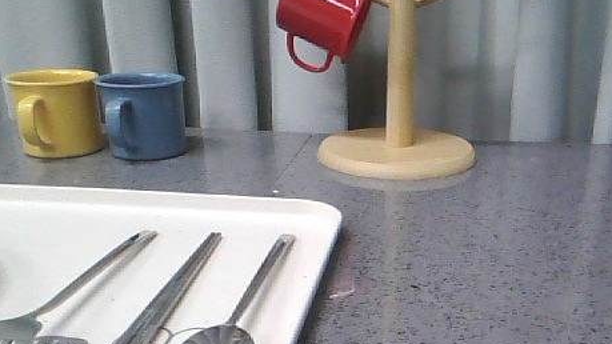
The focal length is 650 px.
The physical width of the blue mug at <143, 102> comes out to 66 mm.
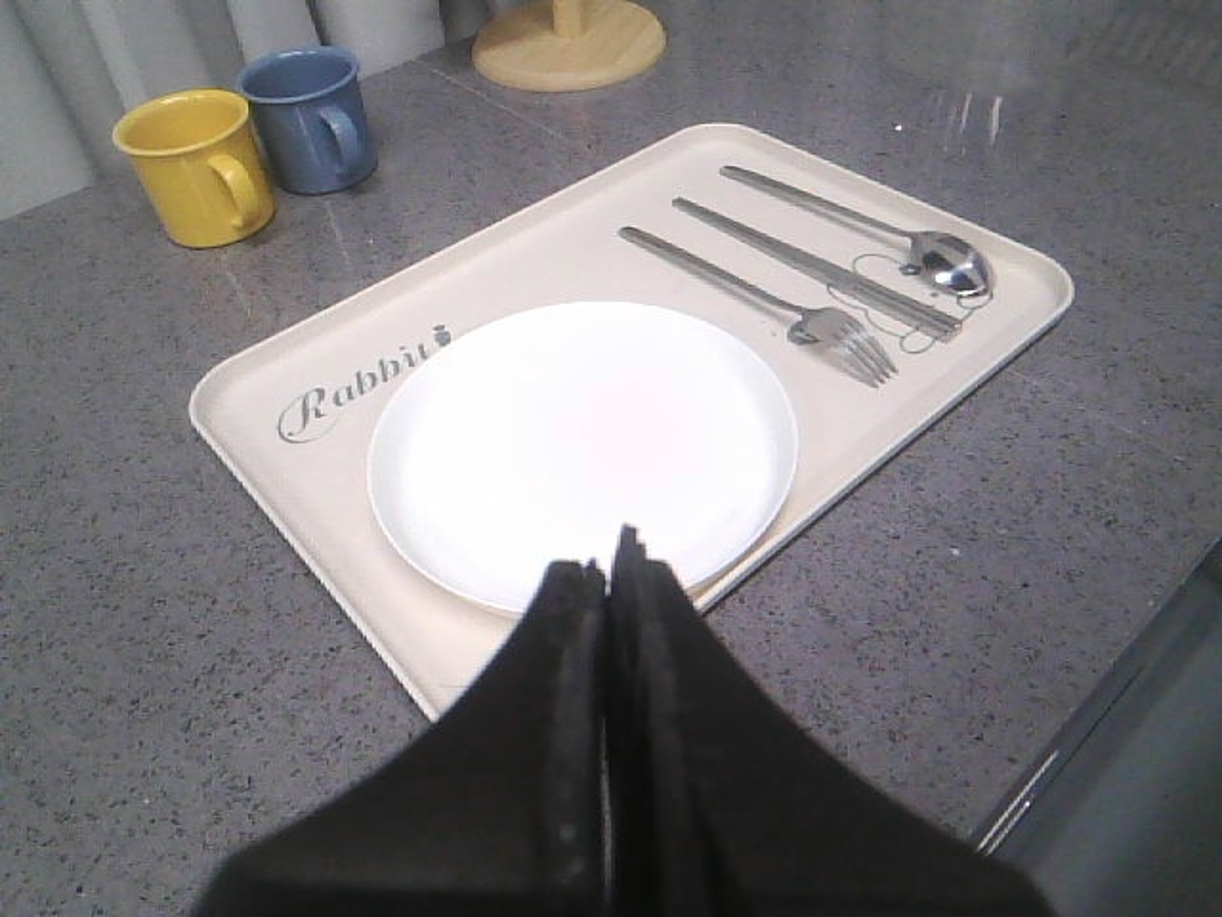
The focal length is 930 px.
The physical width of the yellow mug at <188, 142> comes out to 65 mm.
